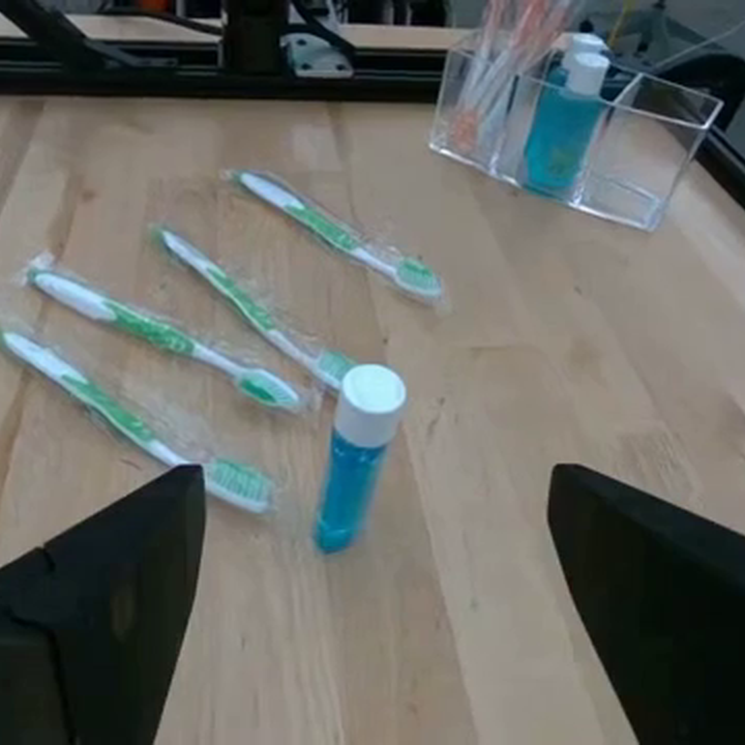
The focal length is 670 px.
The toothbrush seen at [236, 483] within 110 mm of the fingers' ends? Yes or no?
No
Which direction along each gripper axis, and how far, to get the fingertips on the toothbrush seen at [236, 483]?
Left: 44 mm, down: 93 mm, forward: 164 mm
